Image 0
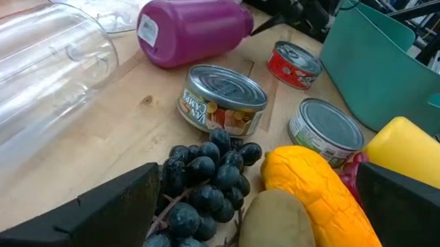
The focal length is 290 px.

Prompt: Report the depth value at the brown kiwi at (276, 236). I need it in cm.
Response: 17.2

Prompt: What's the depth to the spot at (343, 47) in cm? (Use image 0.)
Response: 49.3

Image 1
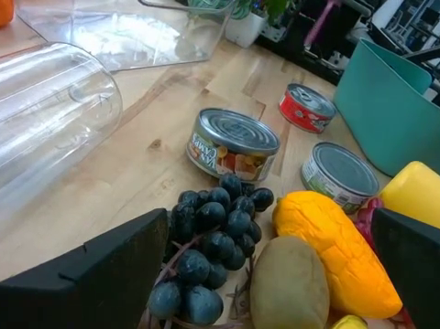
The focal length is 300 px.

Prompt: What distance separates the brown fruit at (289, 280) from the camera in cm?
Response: 17.2

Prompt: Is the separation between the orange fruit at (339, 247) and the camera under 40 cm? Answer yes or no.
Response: yes

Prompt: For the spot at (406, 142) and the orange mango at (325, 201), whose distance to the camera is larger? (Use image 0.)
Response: spot at (406, 142)

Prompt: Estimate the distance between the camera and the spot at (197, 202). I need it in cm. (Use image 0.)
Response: 17.9

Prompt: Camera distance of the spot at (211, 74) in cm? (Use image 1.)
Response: 45.2

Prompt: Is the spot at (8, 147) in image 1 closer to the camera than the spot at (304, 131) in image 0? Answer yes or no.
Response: yes

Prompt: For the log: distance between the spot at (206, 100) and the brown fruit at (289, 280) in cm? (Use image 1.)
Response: 26.5

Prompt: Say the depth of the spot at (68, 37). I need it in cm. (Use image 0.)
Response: 30.1

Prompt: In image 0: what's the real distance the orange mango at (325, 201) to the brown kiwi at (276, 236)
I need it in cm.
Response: 5.7

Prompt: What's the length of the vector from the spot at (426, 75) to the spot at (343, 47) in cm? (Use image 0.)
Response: 15.7

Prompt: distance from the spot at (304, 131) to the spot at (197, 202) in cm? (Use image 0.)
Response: 17.1

